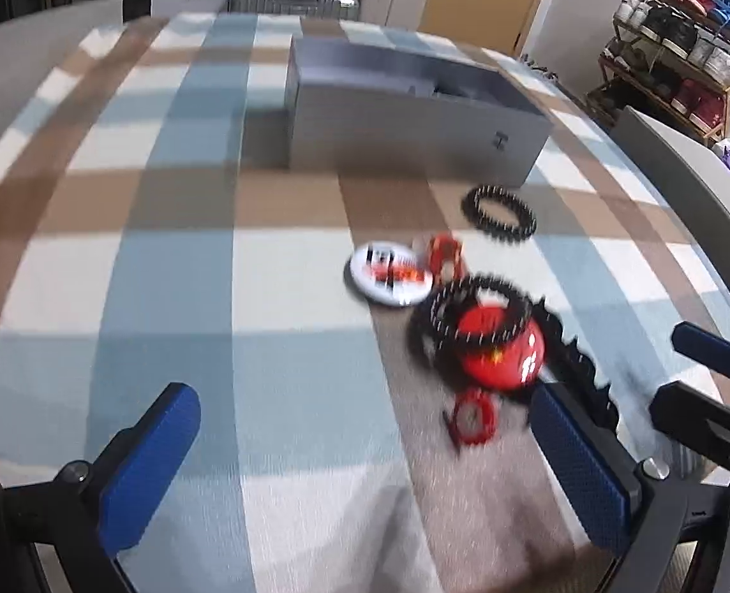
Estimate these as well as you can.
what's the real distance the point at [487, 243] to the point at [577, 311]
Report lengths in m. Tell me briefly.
The real-world distance between the point at [487, 243] and the point at [577, 311] is approximately 0.072 m.

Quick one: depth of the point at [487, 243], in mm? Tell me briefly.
In camera coordinates, the point at [487, 243] has a depth of 237 mm.

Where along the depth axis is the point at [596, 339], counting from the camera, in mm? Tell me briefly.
Relative to the camera, the point at [596, 339] sits at a depth of 207 mm.

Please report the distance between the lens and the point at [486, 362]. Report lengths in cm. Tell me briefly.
In camera coordinates, the point at [486, 362] has a depth of 16.2 cm.

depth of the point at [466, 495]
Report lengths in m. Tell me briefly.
The depth of the point at [466, 495] is 0.141 m.

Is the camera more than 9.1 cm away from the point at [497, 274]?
Yes

